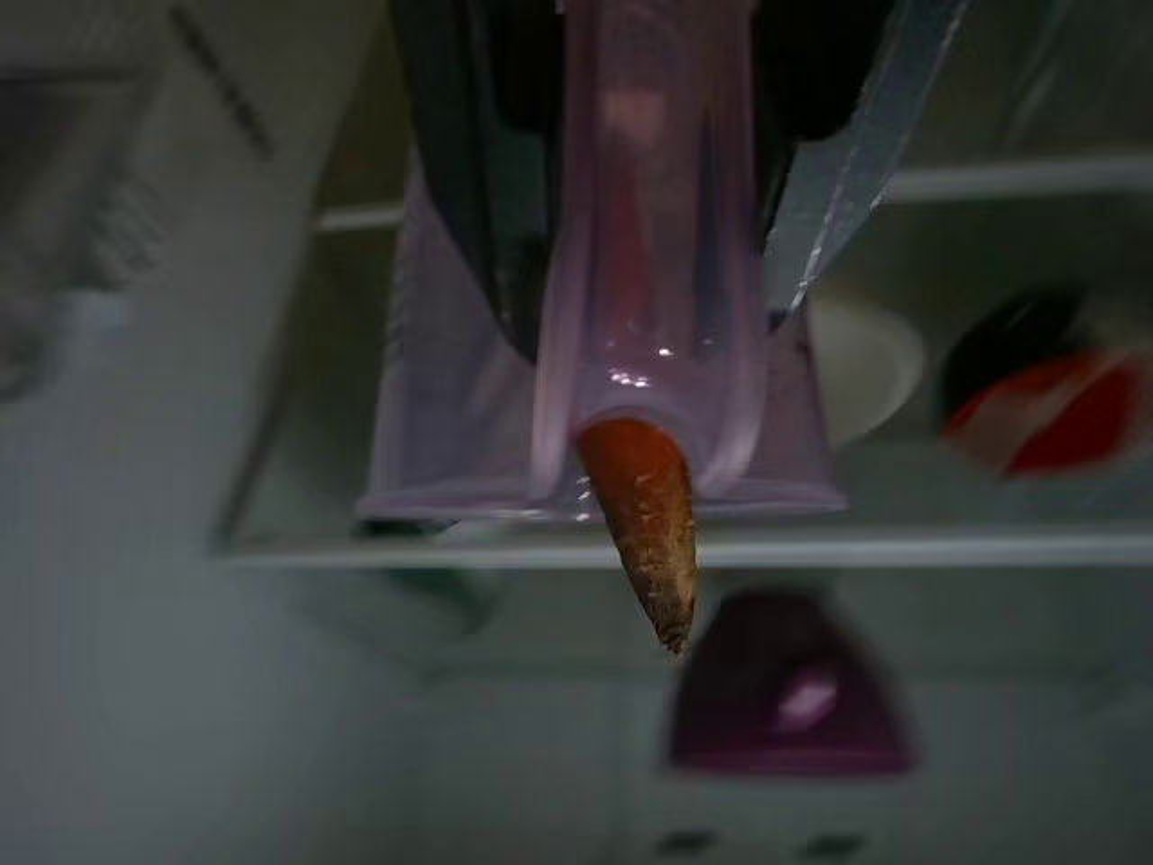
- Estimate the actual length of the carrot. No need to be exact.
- around 2 cm
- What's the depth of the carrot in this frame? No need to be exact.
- around 7 cm
